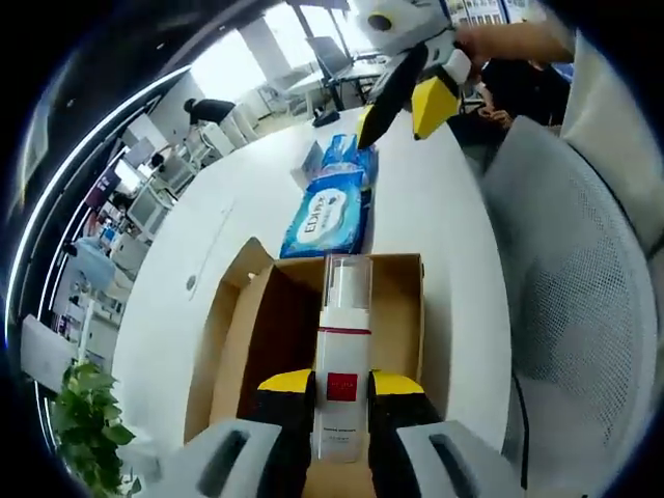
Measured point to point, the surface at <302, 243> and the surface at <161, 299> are 49.4cm apart.
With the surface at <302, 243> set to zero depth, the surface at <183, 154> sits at 173.5cm.
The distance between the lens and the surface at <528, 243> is 20.4cm.
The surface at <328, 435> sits 9.2cm from the camera.
